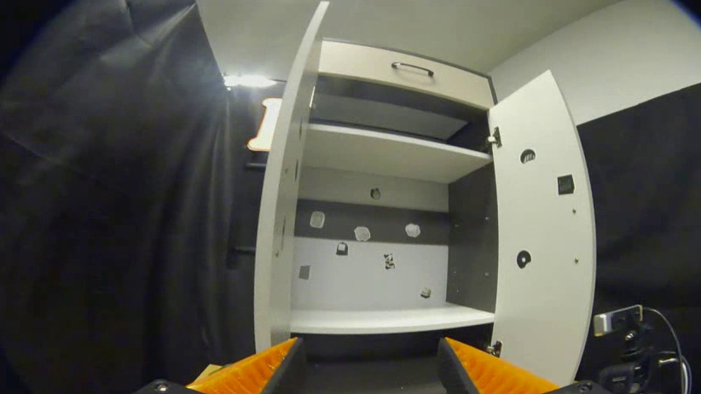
Tell me which of the point at (383, 356) and the point at (443, 250) sits nearer to the lens.
(a) the point at (443, 250) (b) the point at (383, 356)
Answer:
b
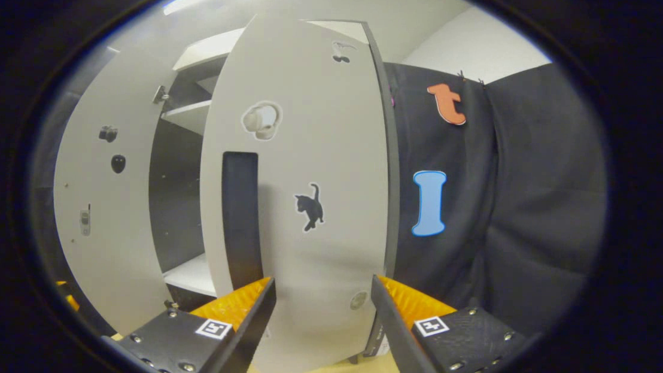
Tell me which of the point at (214, 312) and the point at (458, 138) sits nearer to the lens.
(a) the point at (458, 138) (b) the point at (214, 312)
Answer:
b
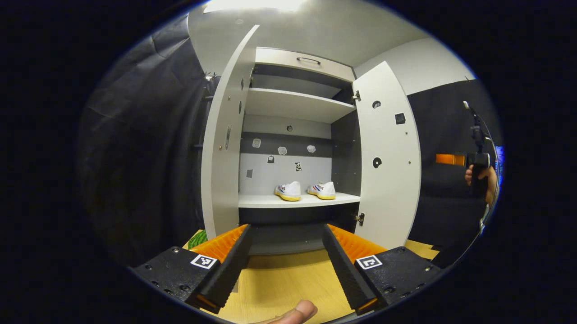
Tell me which of the point at (322, 84) and the point at (200, 129) sits nearer to the lens.
(a) the point at (322, 84) (b) the point at (200, 129)
Answer:
a
